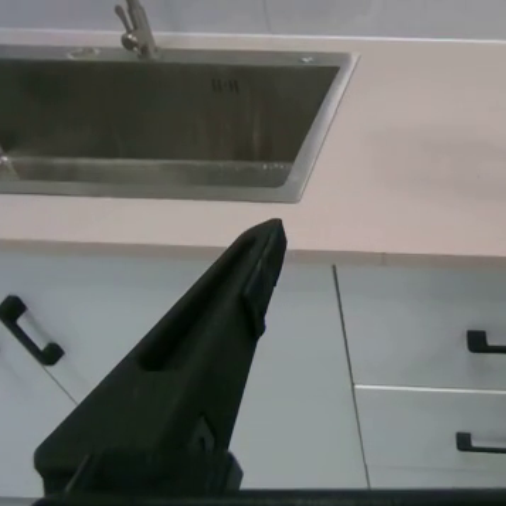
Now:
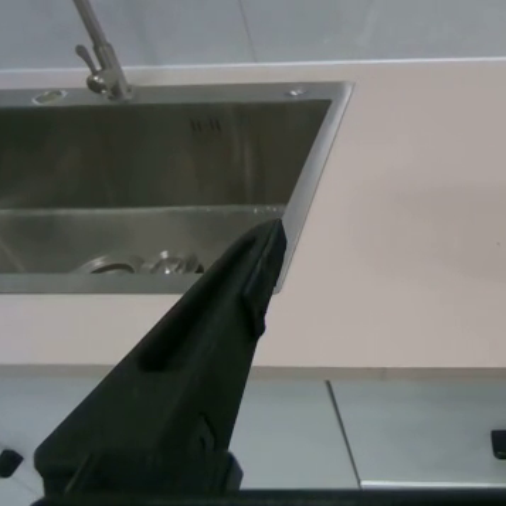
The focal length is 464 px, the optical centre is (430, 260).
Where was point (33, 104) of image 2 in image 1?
[68, 58]
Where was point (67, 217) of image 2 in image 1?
[90, 165]
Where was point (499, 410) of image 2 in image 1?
[474, 309]
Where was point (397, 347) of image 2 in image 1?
[394, 239]
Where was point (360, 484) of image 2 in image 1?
[354, 388]
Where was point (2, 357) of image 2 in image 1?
[71, 235]
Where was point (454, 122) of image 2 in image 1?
[445, 89]
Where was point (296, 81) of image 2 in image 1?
[308, 51]
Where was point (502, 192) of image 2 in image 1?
[483, 140]
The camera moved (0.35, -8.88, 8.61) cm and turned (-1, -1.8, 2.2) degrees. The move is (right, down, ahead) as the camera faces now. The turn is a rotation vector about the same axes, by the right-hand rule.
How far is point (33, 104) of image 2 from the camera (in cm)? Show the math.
Match in image 1: (68, 58)
Lens distortion: small
Without the rotation = (68, 58) rotated by (1, 1.8, -2.2) degrees = (81, 67)
Parallax in x = 81 − 33 = 48 px
Pixels from centre = 81 − 430 = -349 px
Depth = (focal length × move right − pixels from centre × move ahead) ÷ parallax = (464 × 0.35 − (-349) × 8.61) ÷ 48 = (162.4 − (-3004.89)) ÷ 48 = 3167.29 ÷ 48 = 66.0 cm
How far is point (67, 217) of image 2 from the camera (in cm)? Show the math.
Match in image 1: (90, 165)
Lens distortion: small
Without the rotation = (90, 165) rotated by (1, 1.8, -2.2) degrees = (107, 171)
Parallax in y = 171 − 217 = -46 px
Pixels from centre = 171 − 260 = -89 px
Depth = (focal length × move down − pixels from centre × move ahead) ÷ parallax = (464 × (-8.88) − (-89) × 8.61) ÷ (-46) = (-4120.32 − (-766.29)) ÷ (-46) = -3354.03 ÷ (-46) = 72.9 cm
